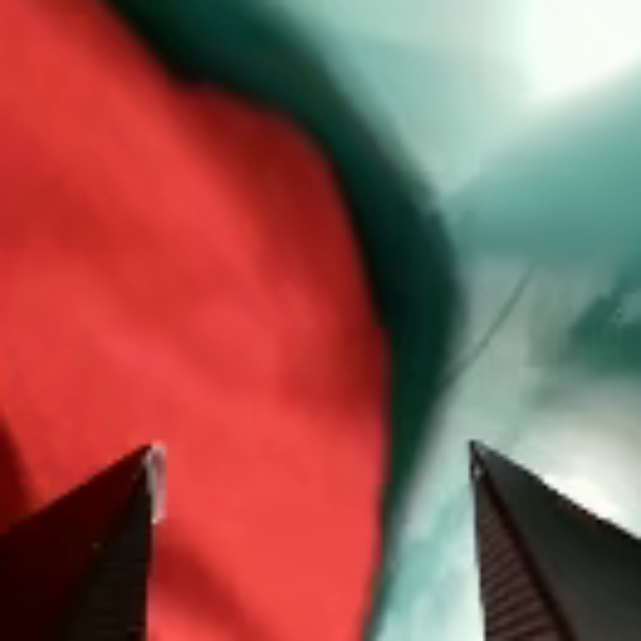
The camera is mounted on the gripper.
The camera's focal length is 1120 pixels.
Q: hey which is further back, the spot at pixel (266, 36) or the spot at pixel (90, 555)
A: the spot at pixel (266, 36)
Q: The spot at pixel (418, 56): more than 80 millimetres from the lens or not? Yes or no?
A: yes
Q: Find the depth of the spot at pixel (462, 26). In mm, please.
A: about 164 millimetres
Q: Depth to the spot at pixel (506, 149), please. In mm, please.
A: about 169 millimetres
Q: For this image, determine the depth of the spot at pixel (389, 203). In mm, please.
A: about 185 millimetres
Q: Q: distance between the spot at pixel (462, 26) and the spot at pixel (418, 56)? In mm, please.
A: about 9 millimetres
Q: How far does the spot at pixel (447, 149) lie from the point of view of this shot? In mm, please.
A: about 175 millimetres
